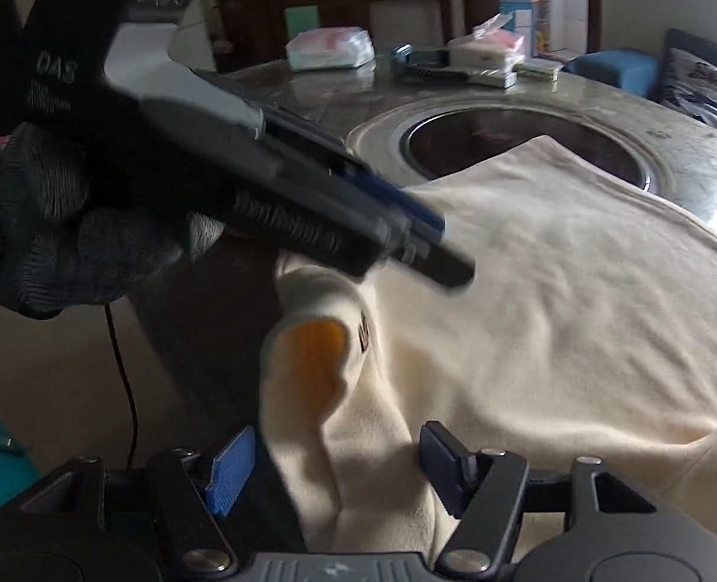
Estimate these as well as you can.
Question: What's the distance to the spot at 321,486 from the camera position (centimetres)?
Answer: The z-distance from the camera to the spot at 321,486 is 13.2 cm.

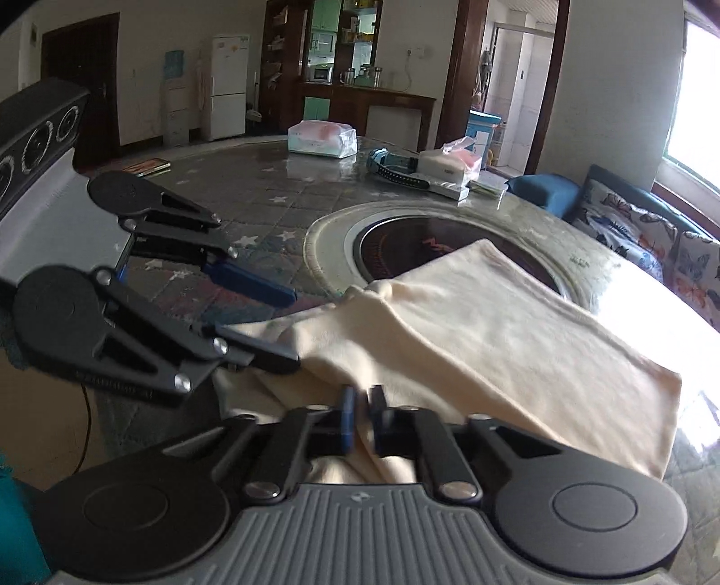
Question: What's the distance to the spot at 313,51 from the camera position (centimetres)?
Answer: The z-distance from the camera to the spot at 313,51 is 337.5 cm.

